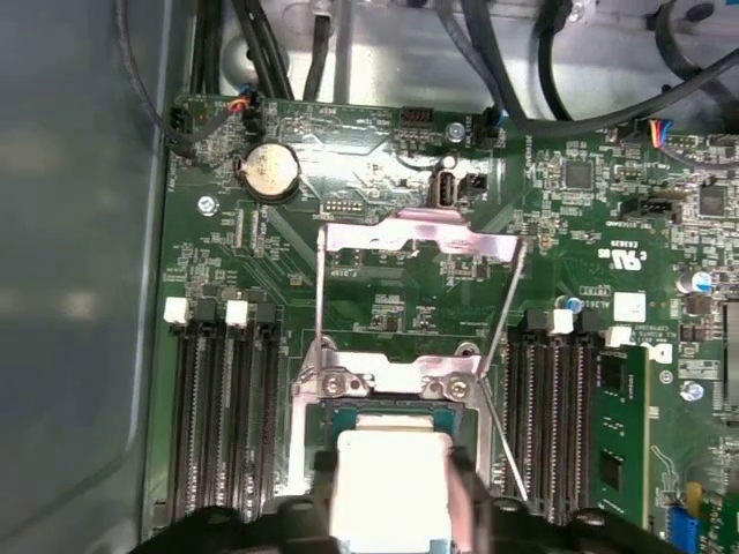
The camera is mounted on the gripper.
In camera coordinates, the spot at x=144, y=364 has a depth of 164 millimetres.
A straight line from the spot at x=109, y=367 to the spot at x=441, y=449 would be 112 millimetres long.
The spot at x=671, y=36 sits 177 millimetres from the camera.
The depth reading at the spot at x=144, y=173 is 161 millimetres.
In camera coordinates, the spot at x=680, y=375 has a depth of 183 millimetres.
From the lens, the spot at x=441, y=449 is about 157 millimetres away.
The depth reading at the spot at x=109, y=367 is 142 millimetres.
